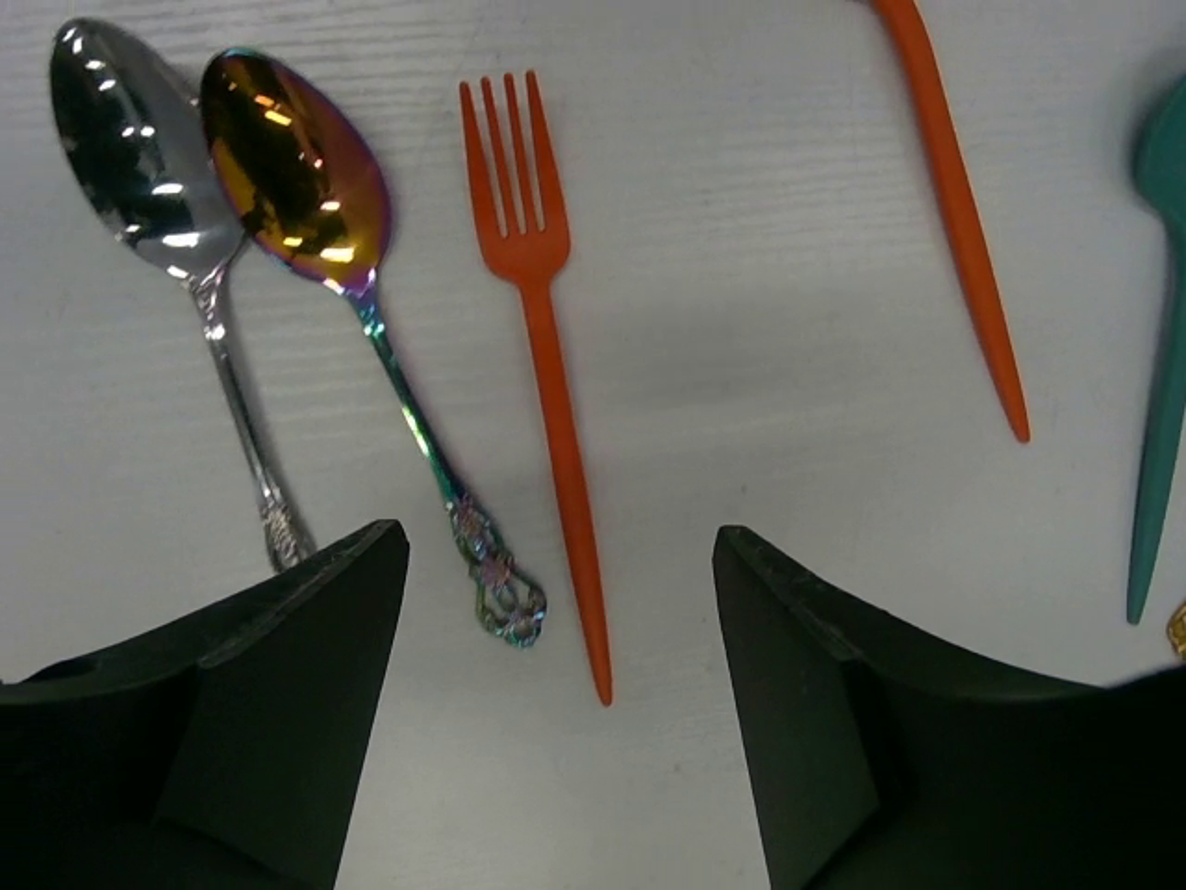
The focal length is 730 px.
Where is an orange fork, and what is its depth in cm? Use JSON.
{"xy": [525, 251], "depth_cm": 18.0}
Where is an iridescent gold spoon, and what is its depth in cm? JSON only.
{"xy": [299, 171], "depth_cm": 15.4}
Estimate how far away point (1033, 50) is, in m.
0.183
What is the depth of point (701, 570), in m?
0.217
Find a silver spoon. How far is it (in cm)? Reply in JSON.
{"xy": [125, 110], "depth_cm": 14.3}
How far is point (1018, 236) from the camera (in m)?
0.198
